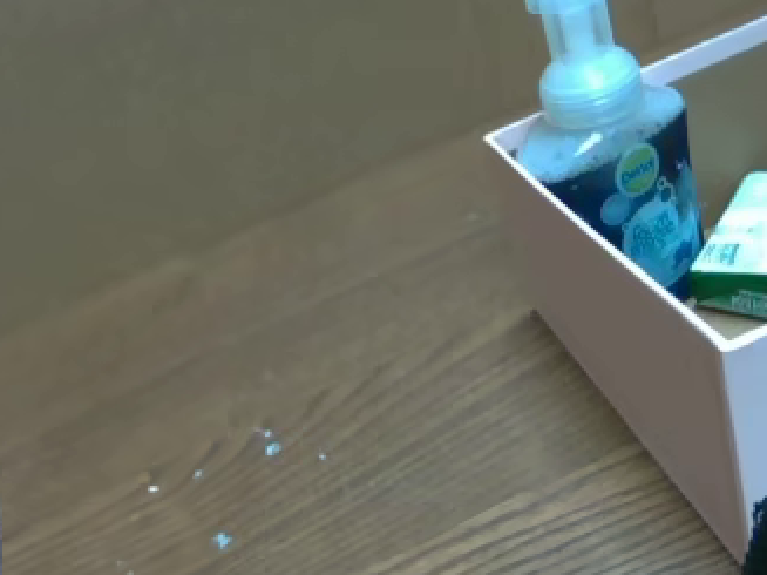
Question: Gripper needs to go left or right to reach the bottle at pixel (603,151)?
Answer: right

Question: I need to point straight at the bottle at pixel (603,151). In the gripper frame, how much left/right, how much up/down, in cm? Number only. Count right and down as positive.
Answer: 9.2, 3.0

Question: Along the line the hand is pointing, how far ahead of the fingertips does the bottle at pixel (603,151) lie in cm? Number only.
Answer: 23.2

